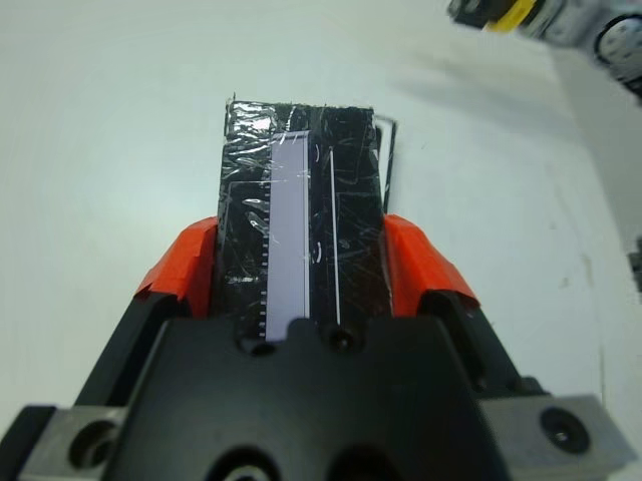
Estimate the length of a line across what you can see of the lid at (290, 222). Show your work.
Actual span ≈ 6.1 cm
Endpoints: (219, 219), (382, 228)
Span in the image = √((382 − 219)² + (228 − 219)²) = 163 px
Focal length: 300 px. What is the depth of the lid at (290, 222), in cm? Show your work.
Depth = focal length × actual span ÷ span in the image = 300 × 6.1 ÷ 163 = 11.2 cm
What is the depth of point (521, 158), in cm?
27.6
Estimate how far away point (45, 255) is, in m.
0.17
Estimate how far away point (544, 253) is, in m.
0.22
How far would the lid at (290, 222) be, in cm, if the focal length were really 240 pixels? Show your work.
Depth = focal length × actual span ÷ span in the image = 240 × 6.1 ÷ 163 = 9.0 cm
